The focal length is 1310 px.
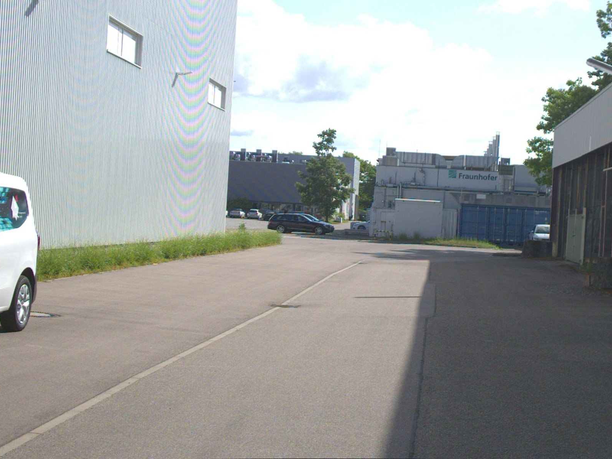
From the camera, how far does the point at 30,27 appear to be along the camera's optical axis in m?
29.1

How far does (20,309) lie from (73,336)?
2.24 feet

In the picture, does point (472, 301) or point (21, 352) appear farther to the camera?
point (472, 301)

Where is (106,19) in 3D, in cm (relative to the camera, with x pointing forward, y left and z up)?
(3515, 536, 559)

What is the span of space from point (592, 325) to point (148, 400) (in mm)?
10613

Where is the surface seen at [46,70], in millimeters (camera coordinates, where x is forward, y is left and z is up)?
(30311, 6005, 3653)

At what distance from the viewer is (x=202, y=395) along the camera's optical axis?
36.1 ft

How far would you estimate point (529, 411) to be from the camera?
10.6 metres

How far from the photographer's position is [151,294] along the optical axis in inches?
890

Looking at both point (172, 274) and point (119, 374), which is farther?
point (172, 274)

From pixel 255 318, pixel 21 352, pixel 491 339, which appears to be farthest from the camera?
pixel 255 318

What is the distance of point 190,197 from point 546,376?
35666mm

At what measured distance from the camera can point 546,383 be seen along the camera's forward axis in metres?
12.4

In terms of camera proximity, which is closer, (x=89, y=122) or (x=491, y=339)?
(x=491, y=339)

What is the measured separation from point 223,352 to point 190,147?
33310mm

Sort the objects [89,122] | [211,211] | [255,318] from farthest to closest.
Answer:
[211,211]
[89,122]
[255,318]

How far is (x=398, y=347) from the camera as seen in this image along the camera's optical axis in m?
15.3

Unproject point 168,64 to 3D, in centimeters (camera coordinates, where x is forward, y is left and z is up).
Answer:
(4302, 452, 537)

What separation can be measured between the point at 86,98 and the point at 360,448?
26202 mm

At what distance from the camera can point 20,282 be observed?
14511 millimetres

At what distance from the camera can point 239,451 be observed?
336 inches

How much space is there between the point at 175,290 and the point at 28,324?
30.2 feet

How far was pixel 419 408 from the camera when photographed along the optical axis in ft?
34.6
